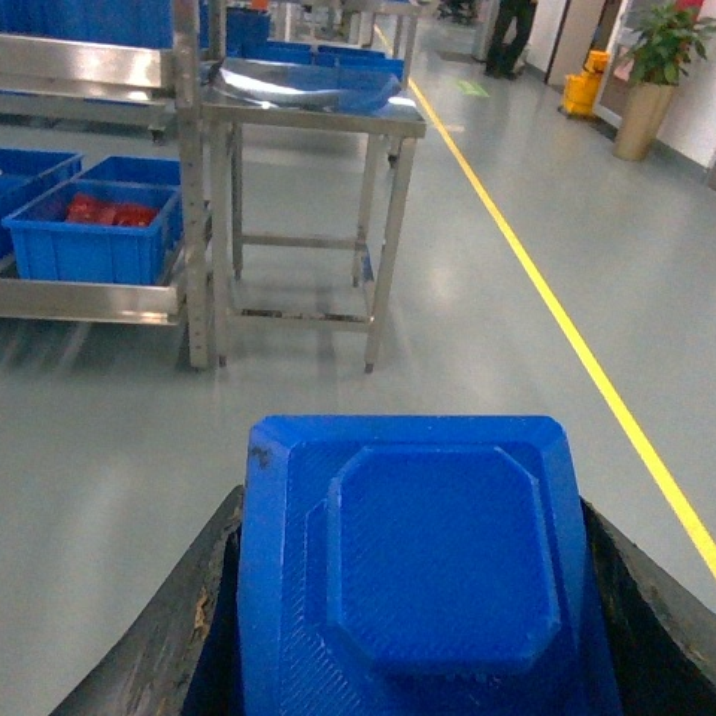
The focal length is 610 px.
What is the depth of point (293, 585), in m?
0.070
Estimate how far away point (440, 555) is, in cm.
7.2
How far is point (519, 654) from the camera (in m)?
0.069
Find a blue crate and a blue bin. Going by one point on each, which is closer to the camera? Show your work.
Blue crate: at (55, 249), depth ~ 145.6 cm
Blue bin: at (418, 581), depth ~ 7.0 cm
Depths: 7.0 < 145.6
Answer: blue bin
